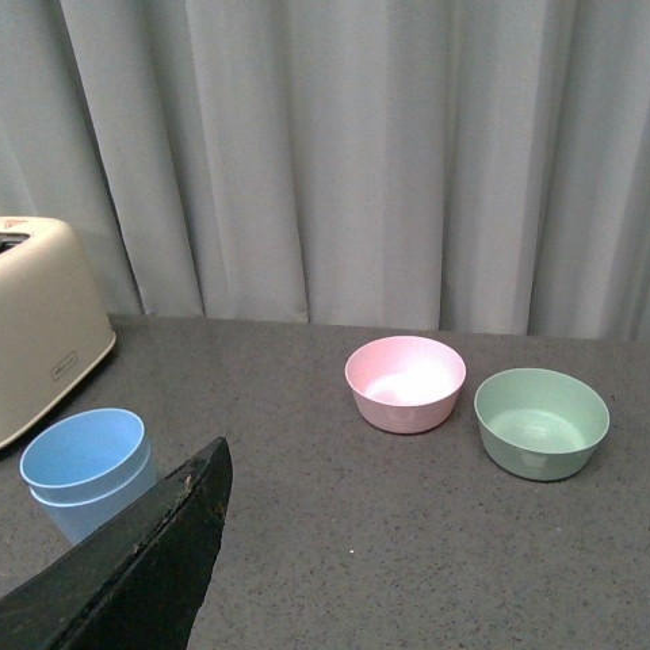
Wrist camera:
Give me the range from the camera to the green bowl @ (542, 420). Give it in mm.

533

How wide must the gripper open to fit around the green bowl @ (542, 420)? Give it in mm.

116

